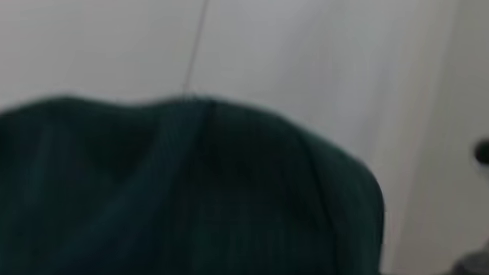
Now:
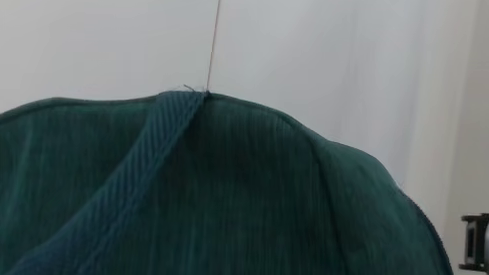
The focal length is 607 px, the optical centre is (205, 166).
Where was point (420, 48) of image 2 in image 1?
[386, 79]
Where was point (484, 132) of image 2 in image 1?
[441, 162]
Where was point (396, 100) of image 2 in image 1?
[359, 126]
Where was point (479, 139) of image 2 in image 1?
[436, 169]
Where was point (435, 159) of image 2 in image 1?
[393, 184]
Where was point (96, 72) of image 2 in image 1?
[82, 78]
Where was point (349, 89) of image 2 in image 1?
[315, 112]
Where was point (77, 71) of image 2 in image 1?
[65, 76]
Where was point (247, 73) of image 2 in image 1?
[220, 90]
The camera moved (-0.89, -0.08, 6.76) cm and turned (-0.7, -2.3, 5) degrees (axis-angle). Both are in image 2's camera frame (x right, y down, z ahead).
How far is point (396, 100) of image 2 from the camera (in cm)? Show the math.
In image 1: (359, 126)
Lens distortion: small
Corrected for the turn = (359, 126) rotated by (0.7, 2.3, -5) degrees = (381, 104)
Parallax in x = 381 − 396 = -15 px
Pixels from centre = 381 − 205 = 176 px
Depth = (focal length × move right − pixels from centre × move ahead) / parallax = (607 × (-0.89) − 176 × 6.76) / (-15) = (-540.23 − 1189.76) / (-15) = -1729.99 / (-15) = 115.3 cm
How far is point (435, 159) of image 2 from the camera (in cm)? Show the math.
In image 1: (393, 184)
Lens distortion: small
Corrected for the turn = (393, 184) rotated by (0.7, 2.3, -5) degrees = (421, 159)
Parallax in x = 421 − 435 = -14 px
Pixels from centre = 421 − 205 = 216 px
Depth = (focal length × move right − pixels from centre × move ahead) / parallax = (607 × (-0.89) − 216 × 6.76) / (-14) = (-540.23 − 1460.16) / (-14) = -2000.39 / (-14) = 142.9 cm
